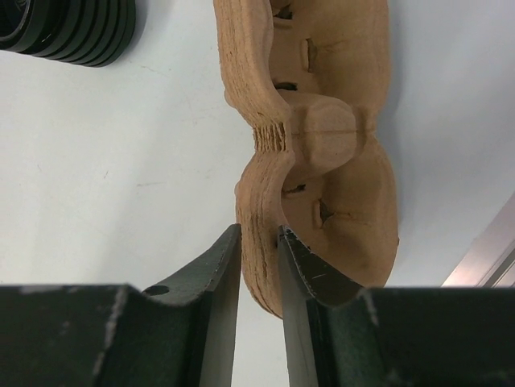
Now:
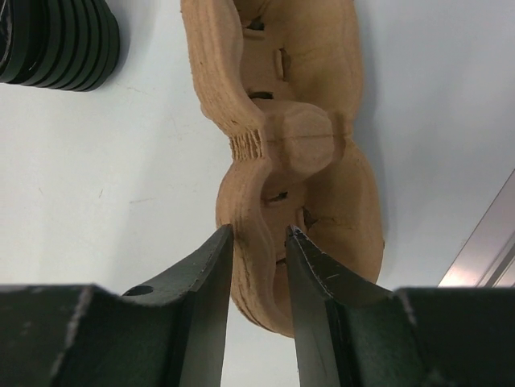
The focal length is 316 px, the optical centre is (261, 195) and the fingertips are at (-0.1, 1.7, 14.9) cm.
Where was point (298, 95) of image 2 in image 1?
[322, 87]
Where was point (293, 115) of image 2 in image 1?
[318, 109]
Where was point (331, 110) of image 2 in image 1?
[355, 105]
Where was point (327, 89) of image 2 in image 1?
[352, 83]
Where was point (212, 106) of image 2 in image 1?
[238, 97]
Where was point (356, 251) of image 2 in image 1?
[369, 247]
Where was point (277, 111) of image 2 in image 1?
[302, 104]
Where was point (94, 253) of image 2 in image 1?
[95, 235]
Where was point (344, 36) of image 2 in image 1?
[373, 29]
